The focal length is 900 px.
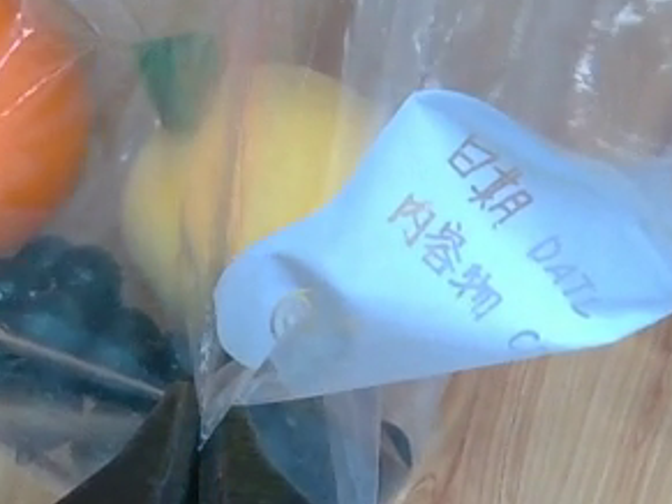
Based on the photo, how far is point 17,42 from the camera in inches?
8.23

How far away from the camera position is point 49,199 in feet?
0.697

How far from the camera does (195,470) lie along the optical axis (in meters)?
0.106

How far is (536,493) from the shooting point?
1.136 feet

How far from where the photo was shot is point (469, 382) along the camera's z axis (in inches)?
12.92

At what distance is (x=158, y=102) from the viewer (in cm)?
24.2

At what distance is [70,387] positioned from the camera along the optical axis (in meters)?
0.208

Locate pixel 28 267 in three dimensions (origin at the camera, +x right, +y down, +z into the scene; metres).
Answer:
(-0.075, 0.004, 0.213)

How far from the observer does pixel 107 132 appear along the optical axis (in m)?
0.229

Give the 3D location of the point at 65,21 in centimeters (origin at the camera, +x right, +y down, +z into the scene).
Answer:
(-6.9, -5.8, 22.4)

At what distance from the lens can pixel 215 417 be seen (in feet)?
0.409
